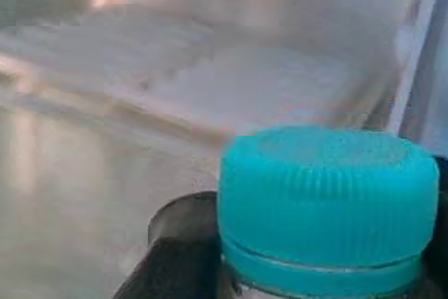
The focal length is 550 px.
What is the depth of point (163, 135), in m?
0.331
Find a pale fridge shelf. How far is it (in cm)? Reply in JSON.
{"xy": [141, 70], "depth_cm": 34.1}
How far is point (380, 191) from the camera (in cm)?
6.7
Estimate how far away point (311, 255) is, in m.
0.068
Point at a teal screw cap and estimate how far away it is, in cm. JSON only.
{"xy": [324, 264], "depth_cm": 6.8}
